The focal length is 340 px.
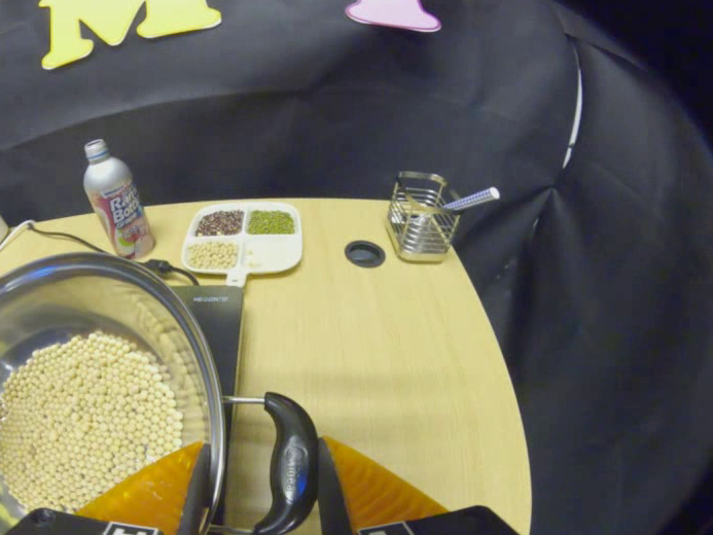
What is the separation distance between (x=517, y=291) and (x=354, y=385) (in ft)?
2.131

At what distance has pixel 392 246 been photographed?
0.455 m

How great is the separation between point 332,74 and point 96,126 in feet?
1.378

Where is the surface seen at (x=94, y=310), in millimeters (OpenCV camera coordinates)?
(-181, 29, 177)

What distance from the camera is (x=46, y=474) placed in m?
0.098

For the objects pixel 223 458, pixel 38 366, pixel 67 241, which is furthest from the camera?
pixel 67 241

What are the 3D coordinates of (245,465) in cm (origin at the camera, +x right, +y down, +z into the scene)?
(-7.7, 17.5, 20.5)

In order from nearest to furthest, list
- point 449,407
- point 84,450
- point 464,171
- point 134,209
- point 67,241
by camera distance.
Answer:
point 84,450, point 449,407, point 134,209, point 67,241, point 464,171

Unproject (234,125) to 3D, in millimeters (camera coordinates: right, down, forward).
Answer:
(-183, -283, 490)

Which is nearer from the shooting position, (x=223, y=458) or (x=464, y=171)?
(x=223, y=458)

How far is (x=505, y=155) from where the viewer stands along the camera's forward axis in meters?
0.576

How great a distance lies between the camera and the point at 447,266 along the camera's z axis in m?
0.438

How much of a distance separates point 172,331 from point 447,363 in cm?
26.6

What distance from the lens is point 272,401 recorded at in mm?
127

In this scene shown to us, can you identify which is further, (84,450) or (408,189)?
(408,189)

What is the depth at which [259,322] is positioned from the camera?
0.326 meters

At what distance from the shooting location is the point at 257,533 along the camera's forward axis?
0.269 ft

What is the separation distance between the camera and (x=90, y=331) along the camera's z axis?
18.1cm

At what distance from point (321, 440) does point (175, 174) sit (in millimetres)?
588

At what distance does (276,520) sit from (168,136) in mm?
609

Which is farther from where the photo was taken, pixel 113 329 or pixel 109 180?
pixel 109 180

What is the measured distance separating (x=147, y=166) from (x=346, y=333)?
497mm

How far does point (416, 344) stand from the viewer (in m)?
0.335
